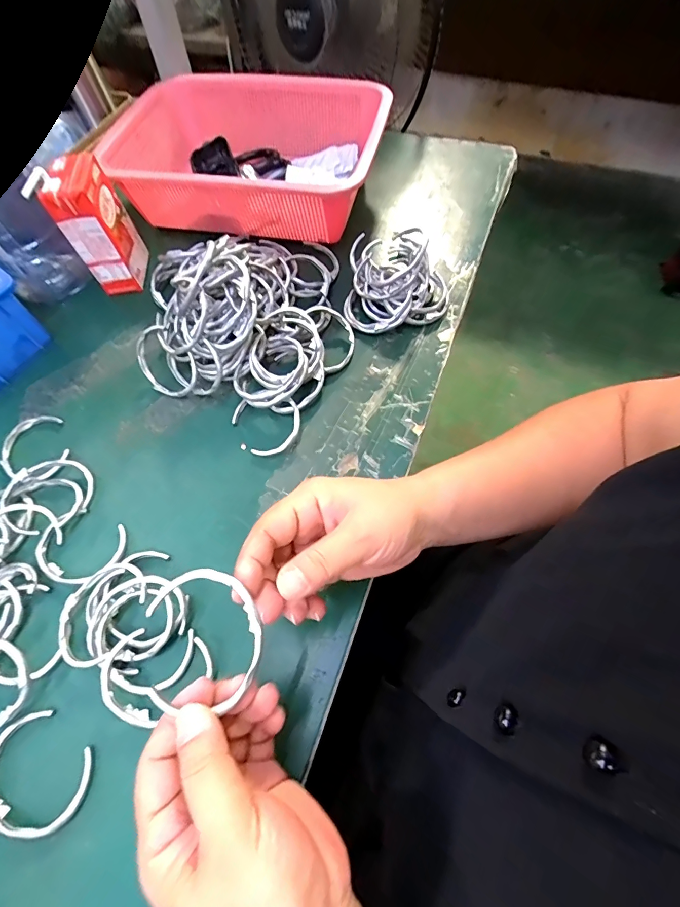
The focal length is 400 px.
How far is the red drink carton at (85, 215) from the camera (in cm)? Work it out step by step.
Edges: (36, 168), (142, 291)
Physical size ≈ 16.4 cm
Size in pixels = √((142 − 36)² + (291 − 168)²) = 162 px
Depth = focal length × physical size / size in pixels = 400 × 16.4 / 162 = 40.5 cm
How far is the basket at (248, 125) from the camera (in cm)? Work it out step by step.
Edges: (99, 141), (370, 166)
Physical size ≈ 31.8 cm
Size in pixels = √((370 − 99)² + (166 − 141)²) = 272 px
Depth = focal length × physical size / size in pixels = 400 × 31.8 / 272 = 46.8 cm
